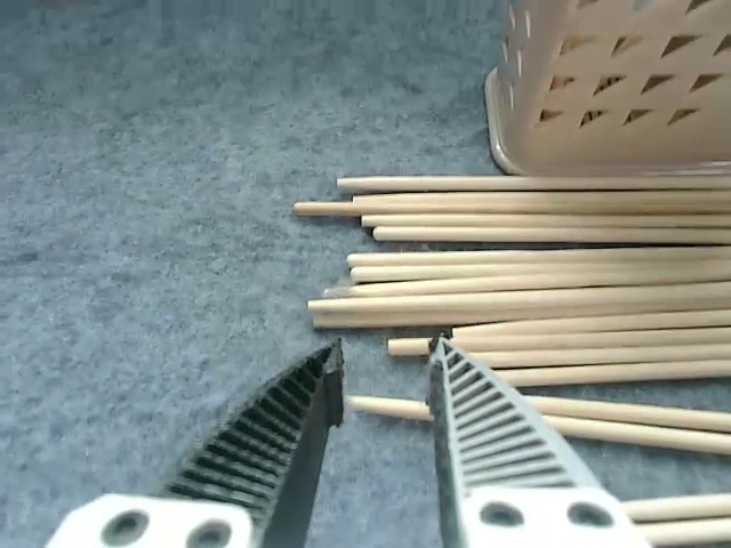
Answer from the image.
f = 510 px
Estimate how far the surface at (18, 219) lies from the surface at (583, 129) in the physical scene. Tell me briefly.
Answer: approx 23.2cm
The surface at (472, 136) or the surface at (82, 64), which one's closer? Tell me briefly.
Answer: The surface at (472, 136).
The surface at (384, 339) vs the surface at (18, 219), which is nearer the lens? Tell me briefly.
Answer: Should be the surface at (384, 339).
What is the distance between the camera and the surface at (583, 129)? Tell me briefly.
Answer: It's 19.4cm away.
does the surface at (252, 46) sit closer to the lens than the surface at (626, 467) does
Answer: no
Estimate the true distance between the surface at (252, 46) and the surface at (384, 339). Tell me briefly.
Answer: I get 17.6cm.
